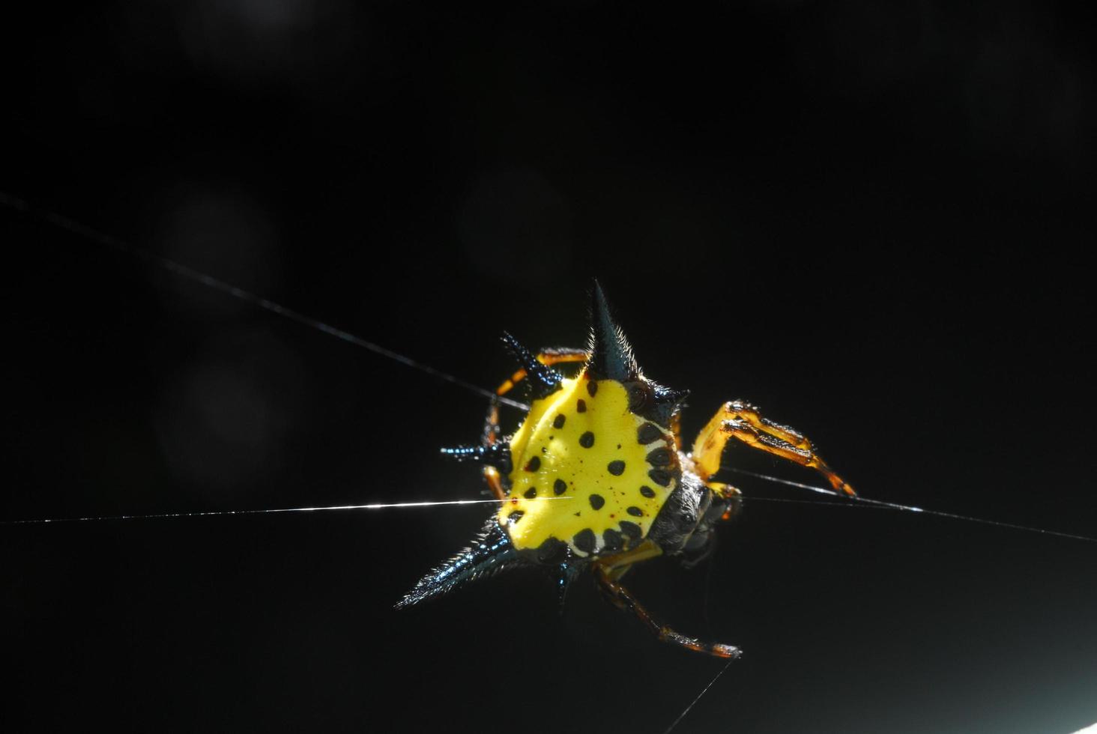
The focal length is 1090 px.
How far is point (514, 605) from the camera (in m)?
0.037
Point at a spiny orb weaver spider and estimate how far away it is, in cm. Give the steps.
Location: (607, 473)
Edges: (396, 604), (794, 430)
Size in the image = √((794 - 396)² + (604 - 430)²) = 434 px
Real size ≈ 1.4 cm
Depth = focal length · real size / size in the image = 1090 · 1.4 / 434 = 3.5 cm
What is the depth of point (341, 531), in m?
0.041
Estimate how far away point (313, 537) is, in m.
0.041
